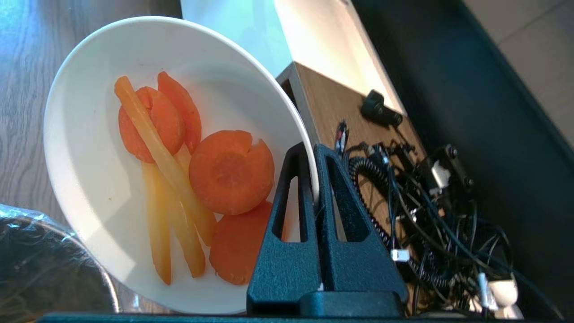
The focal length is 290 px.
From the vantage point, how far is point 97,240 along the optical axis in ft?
0.473

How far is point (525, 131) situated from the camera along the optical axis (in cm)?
55.5

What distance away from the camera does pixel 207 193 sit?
0.483ft

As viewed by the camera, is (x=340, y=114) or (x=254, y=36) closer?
(x=340, y=114)

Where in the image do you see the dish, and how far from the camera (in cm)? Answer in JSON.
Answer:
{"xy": [90, 179], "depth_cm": 14.5}

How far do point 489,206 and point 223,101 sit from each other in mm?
648

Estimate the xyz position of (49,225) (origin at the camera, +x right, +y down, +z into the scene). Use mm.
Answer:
(-199, 53, 238)

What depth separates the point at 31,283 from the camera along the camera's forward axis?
0.261 meters

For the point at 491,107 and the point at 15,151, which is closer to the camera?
the point at 15,151

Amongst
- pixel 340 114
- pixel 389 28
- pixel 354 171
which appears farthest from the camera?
pixel 389 28

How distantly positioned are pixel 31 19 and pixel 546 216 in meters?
1.173

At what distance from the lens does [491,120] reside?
599 millimetres

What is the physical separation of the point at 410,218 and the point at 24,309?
430 millimetres

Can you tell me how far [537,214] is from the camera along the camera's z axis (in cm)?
53.4

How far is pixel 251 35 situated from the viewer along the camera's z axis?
570 mm

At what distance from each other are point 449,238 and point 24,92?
80.8 cm

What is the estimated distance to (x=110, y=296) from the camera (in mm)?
251

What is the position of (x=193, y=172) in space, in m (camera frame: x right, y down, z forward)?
(-0.049, 0.005, 0.149)

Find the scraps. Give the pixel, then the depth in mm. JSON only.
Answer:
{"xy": [228, 172], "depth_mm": 146}
